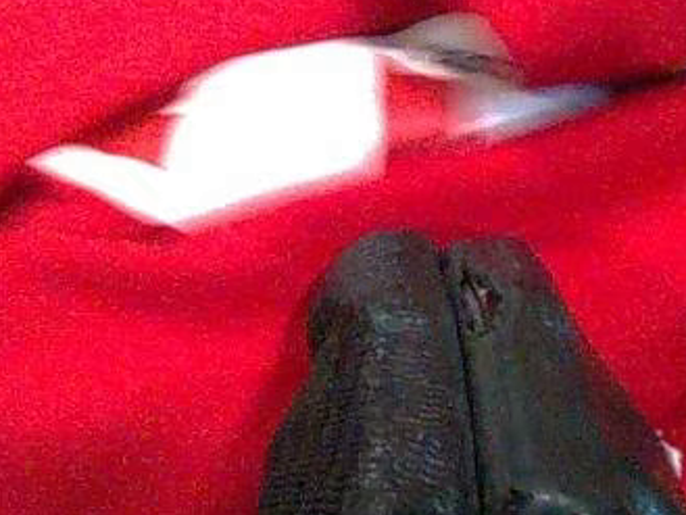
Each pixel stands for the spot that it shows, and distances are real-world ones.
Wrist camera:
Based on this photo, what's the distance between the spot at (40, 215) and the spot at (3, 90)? 1.9 centimetres
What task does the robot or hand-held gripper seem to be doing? It seems to be reaching toward a shiny, pale object lying on red fabric, perhaps to pick it up.
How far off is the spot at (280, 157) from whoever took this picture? 10.3 centimetres
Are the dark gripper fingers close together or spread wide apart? Close together
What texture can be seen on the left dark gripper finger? It has a rough surface with fine ridges.
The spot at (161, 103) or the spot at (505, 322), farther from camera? the spot at (161, 103)
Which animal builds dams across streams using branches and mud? A beaver
